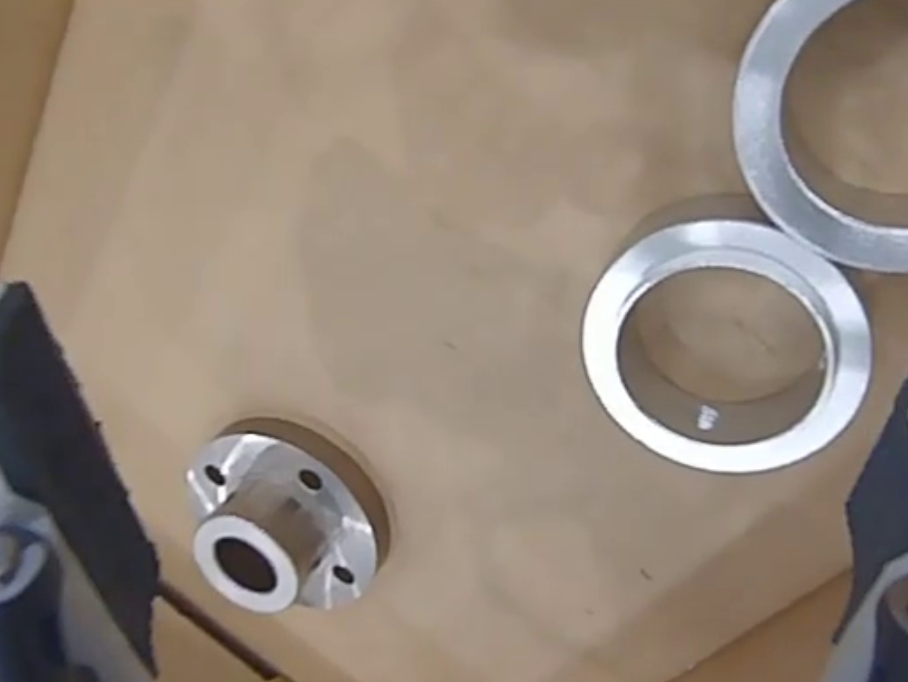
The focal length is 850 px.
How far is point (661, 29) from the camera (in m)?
0.137
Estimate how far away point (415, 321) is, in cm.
18.2
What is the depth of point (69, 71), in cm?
18.6
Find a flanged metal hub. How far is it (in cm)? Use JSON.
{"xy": [282, 539], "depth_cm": 20.0}
